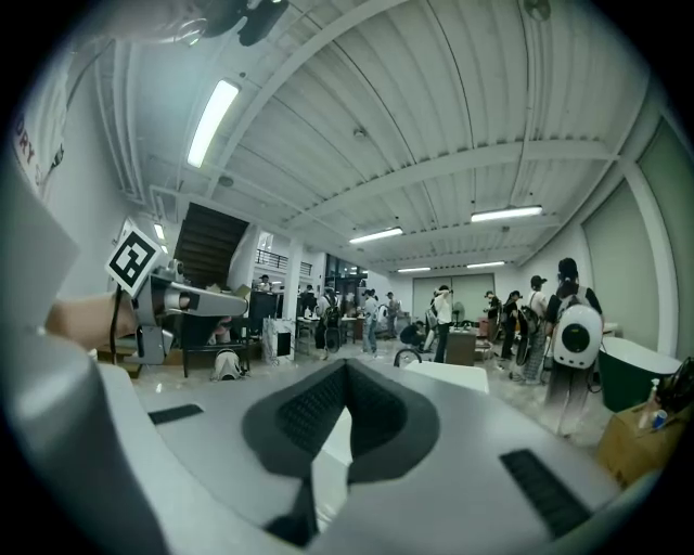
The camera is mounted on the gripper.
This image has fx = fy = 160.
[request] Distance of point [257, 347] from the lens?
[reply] 2.79 m
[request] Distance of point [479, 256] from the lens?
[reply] 4.22 m
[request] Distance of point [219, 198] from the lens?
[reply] 2.21 m
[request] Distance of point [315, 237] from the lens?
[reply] 4.06 m
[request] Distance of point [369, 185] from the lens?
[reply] 2.17 m
